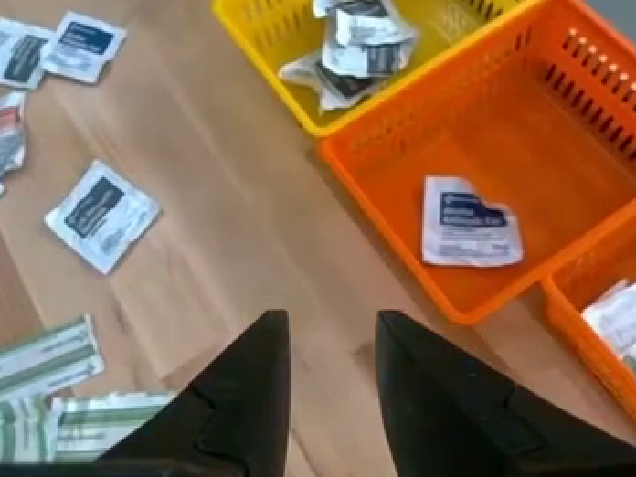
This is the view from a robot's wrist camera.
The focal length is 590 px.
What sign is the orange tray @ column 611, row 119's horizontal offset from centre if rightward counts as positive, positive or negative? positive
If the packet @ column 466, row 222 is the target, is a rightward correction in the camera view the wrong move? no
